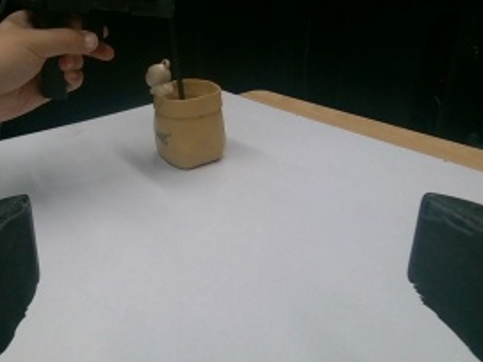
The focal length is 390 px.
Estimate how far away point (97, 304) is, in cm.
25.2
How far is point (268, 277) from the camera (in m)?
0.263
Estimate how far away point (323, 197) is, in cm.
34.8
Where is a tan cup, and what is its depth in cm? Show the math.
Position in the image: (188, 122)
Edges: (154, 127), (221, 120)
Size in pixels = √((221 - 154)² + (127 - 120)²) = 67 px
True size ≈ 7.2 cm
Distance from the camera = focal length · true size / size in pixels = 390 · 7.2 / 67 = 41.9 cm
